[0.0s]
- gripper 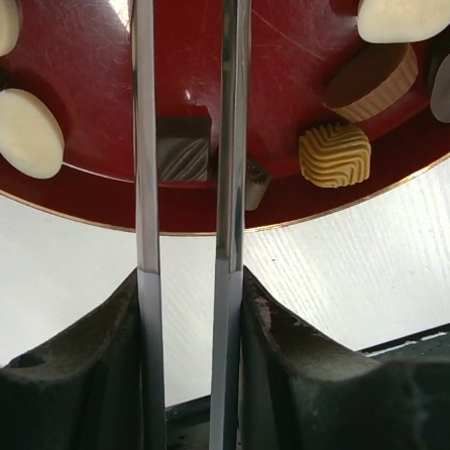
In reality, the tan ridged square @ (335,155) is 2.9 centimetres wide.
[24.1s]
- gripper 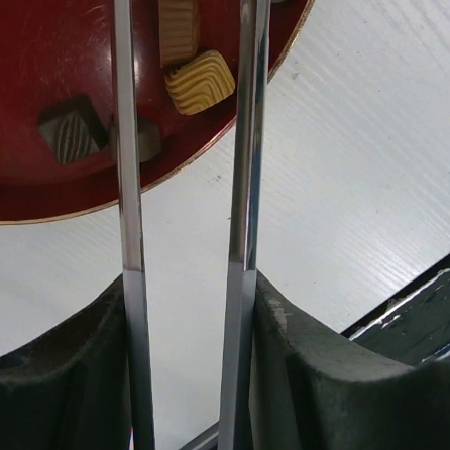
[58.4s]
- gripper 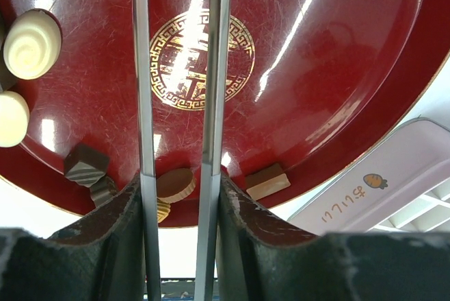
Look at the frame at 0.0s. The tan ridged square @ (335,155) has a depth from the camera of 17.8 centimetres.
